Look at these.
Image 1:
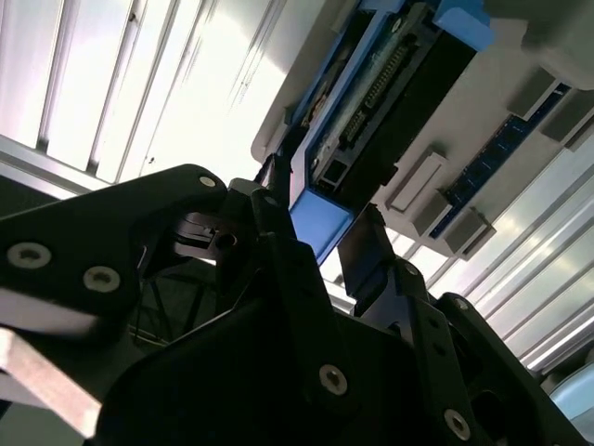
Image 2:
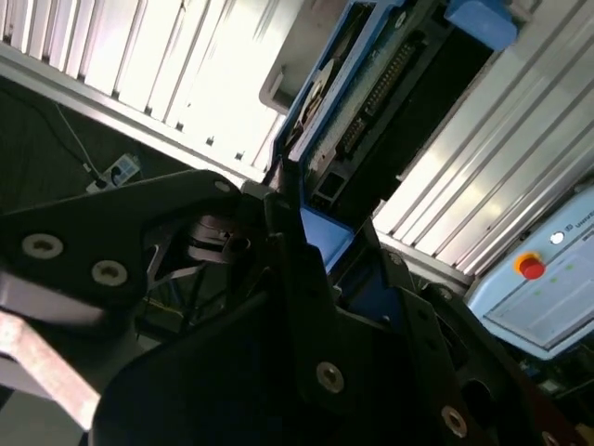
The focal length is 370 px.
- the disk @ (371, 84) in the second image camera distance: 113 millimetres.
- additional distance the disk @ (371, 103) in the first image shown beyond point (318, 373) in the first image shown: 60 millimetres.
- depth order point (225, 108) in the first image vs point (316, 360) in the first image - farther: Point (225, 108) in the first image.
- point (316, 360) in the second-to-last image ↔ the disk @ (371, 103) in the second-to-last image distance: 88 millimetres.
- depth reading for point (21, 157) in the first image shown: 297 millimetres.
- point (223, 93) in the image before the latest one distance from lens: 272 millimetres.
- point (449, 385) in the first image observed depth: 75 millimetres.
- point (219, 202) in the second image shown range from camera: 103 millimetres.
